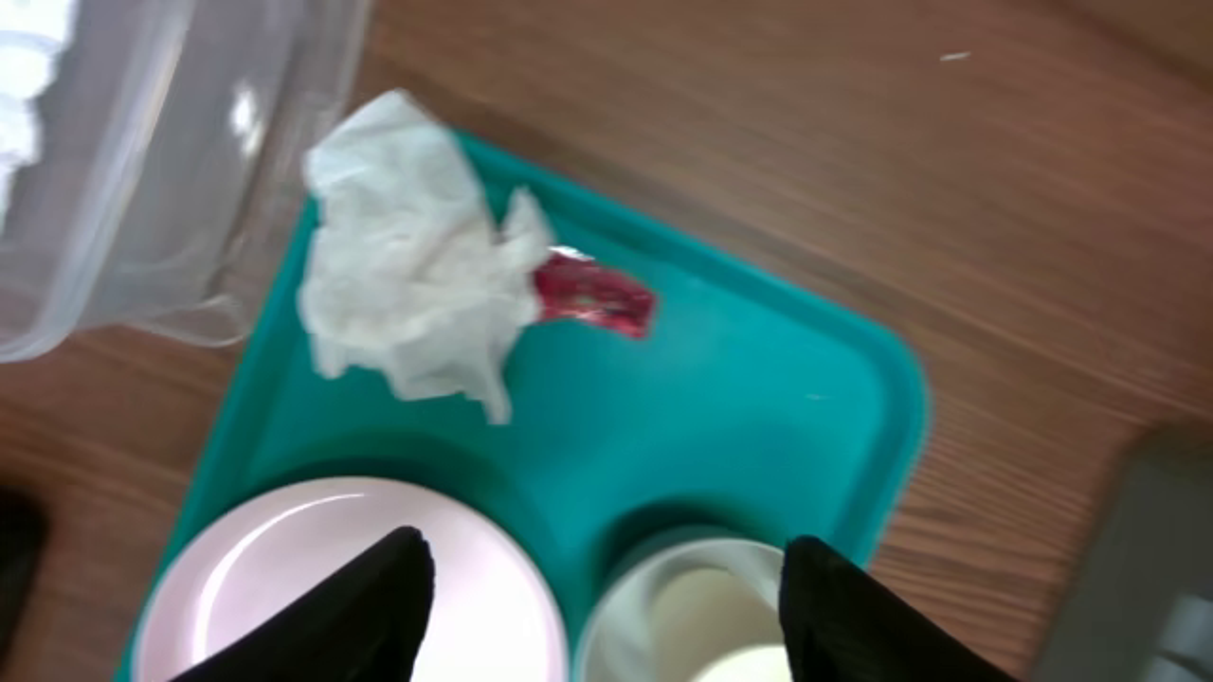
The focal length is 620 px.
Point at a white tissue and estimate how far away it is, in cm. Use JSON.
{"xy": [419, 302], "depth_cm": 25.3}
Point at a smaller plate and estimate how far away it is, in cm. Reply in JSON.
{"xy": [296, 531], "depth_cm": 27.8}
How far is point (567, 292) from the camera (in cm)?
26.4
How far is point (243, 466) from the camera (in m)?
0.28
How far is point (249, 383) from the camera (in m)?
0.27
